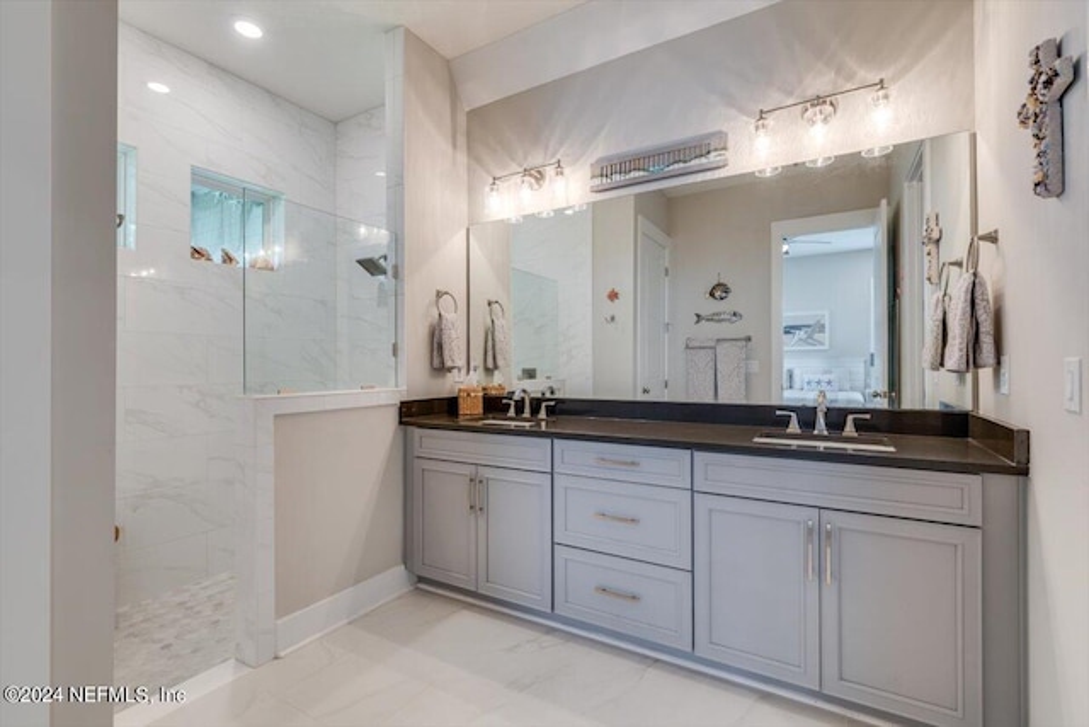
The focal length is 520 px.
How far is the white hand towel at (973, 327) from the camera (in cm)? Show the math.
Edges: (968, 271), (967, 371)
Physical size: about 33.8 cm
Apparent size = sqrt((968 - 967)^2 + (371 - 271)^2) = 100 px
Depth = focal length * physical size / apparent size = 520 * 33.8 / 100 = 175.8 cm
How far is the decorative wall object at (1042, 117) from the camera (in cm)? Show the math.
Edges: (1052, 38), (1036, 196)
Physical size: about 38.1 cm
Apparent size = sqrt((1052 - 1036)^2 + (196 - 38)^2) = 159 px
Depth = focal length * physical size / apparent size = 520 * 38.1 / 159 = 124.6 cm
